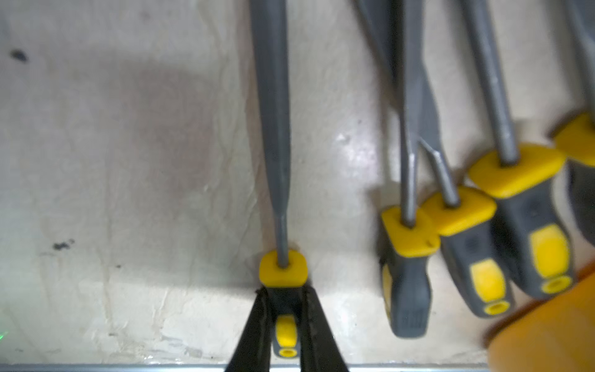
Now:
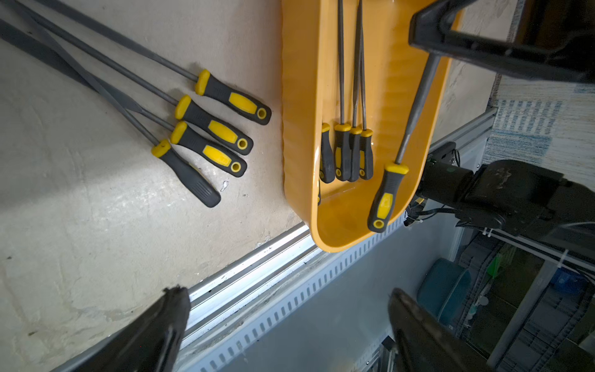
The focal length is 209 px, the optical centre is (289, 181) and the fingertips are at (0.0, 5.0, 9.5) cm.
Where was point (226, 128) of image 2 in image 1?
[562, 249]
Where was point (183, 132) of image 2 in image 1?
[477, 223]
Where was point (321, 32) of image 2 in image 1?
out of view
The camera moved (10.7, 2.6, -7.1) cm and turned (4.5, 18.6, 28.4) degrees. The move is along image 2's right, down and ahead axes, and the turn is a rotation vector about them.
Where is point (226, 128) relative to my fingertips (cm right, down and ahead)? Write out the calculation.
Same point in image 1: (562, 249)
Lens distortion: small
Without the rotation = (562, 249) rotated by (-4.5, -18.6, -28.4) degrees = (434, 157)
Disparity in x = 434 - 226 = 208 px
Pixels from centre = 434 - 289 = 145 px
Depth = (focal length * move right - pixels from centre * move ahead) / disparity = (209 * 10.7 - 145 * (-7.1)) / 208 = (2236.3 - (-1029.5)) / 208 = 3265.8 / 208 = 15.7 cm
Right of the camera ~ -4.8 cm
Down from the camera ~ -3.8 cm
Offset = (right, down, depth) - fingertips = (-4.8, -3.8, 15.7) - (0.0, 5.0, 9.5) = (-4.8, -8.8, 6.2) cm
Is that point where the fingertips would close? no
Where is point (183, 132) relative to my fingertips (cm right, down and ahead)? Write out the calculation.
Same point in image 1: (477, 223)
Lens distortion: small
Without the rotation = (477, 223) rotated by (-4.5, -18.6, -28.4) degrees = (383, 167)
Disparity in x = 383 - 183 = 200 px
Pixels from centre = 383 - 289 = 94 px
Depth = (focal length * move right - pixels from centre * move ahead) / disparity = (209 * 10.7 - 94 * (-7.1)) / 200 = (2236.3 - (-667.4)) / 200 = 2903.7 / 200 = 14.5 cm
Right of the camera ~ -7.3 cm
Down from the camera ~ -3.2 cm
Offset = (right, down, depth) - fingertips = (-7.3, -3.2, 14.5) - (0.0, 5.0, 9.5) = (-7.3, -8.2, 5.0) cm
Is that point where the fingertips would close? no
